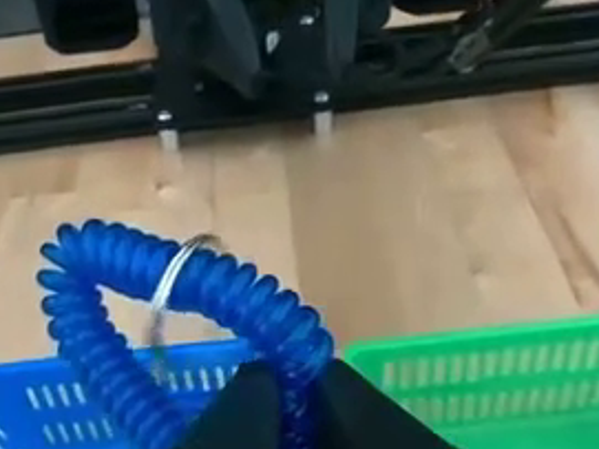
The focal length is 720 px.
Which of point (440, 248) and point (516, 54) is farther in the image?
point (516, 54)

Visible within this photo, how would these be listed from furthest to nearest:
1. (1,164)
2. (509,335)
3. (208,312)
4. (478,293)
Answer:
(1,164) > (478,293) > (509,335) > (208,312)

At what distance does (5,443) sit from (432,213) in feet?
0.872

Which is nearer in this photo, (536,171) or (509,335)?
(509,335)

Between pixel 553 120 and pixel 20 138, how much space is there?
363 mm

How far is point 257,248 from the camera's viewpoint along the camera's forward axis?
0.418 meters

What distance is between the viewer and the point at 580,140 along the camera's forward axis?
470 millimetres

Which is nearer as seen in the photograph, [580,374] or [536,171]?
[580,374]

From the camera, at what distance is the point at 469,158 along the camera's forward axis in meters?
0.465

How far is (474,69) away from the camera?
50.1 cm

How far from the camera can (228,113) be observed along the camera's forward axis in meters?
0.488

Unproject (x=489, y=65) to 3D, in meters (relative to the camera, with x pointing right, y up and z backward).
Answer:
(0.127, 0.107, -0.508)

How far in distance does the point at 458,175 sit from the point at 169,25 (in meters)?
0.232

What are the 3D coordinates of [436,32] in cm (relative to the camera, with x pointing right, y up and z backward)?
(9.6, 13.7, -53.5)

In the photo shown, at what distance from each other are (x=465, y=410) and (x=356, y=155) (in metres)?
0.205

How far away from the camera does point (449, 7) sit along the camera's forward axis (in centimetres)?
31.9

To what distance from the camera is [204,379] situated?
0.996 ft

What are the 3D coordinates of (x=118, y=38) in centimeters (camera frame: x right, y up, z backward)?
(-7.6, 7.7, -29.9)

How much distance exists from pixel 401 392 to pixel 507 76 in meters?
0.280

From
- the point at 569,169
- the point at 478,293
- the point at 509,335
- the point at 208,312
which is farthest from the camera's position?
the point at 569,169

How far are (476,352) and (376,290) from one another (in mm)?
97

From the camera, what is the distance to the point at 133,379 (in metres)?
0.112

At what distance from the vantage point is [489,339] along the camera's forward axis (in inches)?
11.59
